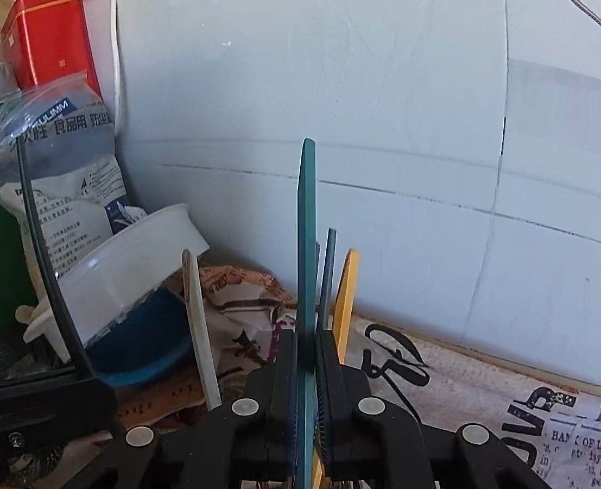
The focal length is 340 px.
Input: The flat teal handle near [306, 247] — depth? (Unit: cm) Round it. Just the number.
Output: 13
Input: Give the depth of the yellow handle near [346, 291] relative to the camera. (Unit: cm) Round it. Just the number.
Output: 13
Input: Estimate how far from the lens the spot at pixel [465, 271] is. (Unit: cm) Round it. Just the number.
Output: 22
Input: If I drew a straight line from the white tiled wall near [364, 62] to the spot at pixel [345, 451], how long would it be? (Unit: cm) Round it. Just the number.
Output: 19
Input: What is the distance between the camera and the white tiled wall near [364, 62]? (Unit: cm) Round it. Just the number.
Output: 18
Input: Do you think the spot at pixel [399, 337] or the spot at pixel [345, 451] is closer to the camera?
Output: spot at pixel [345, 451]
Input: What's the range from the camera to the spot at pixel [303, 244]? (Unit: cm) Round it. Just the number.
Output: 13
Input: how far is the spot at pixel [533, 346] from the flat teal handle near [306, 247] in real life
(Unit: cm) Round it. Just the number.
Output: 21
